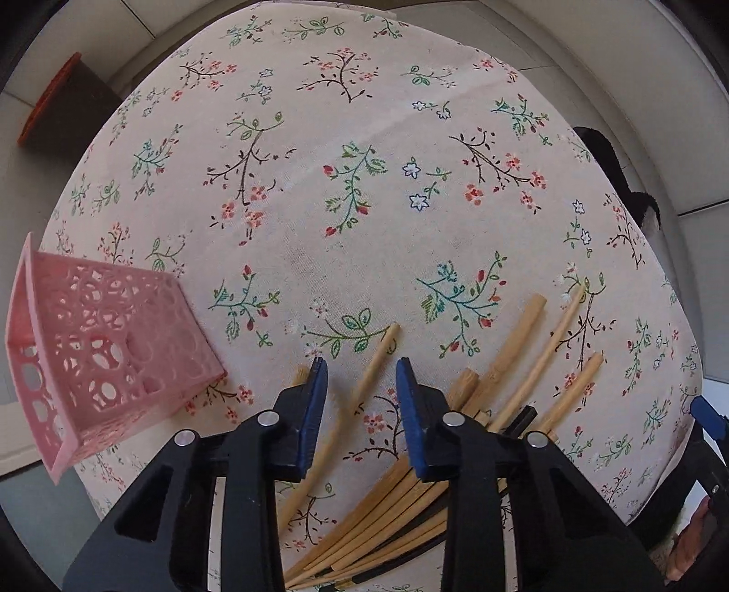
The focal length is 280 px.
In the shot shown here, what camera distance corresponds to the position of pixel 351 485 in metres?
0.130

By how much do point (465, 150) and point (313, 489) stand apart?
20.6 centimetres

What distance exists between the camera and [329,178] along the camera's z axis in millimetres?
133

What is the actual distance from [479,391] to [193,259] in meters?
0.167

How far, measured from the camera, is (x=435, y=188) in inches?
5.10

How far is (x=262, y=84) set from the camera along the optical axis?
0.436 feet

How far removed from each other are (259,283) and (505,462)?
12.9cm

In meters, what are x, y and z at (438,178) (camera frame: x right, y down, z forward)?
(0.037, -0.060, 0.130)

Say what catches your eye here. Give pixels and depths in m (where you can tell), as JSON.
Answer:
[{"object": "pink perforated basket", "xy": [105, 346]}, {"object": "floral tablecloth", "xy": [346, 205], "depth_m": 0.132}]

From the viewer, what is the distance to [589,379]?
0.119 m

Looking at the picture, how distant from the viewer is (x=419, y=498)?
0.123 metres

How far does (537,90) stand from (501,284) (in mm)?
149

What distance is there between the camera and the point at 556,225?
0.125 meters

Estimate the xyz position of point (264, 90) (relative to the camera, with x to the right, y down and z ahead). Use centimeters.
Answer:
(-6.3, -13.1, 13.3)

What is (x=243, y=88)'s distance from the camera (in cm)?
13.2
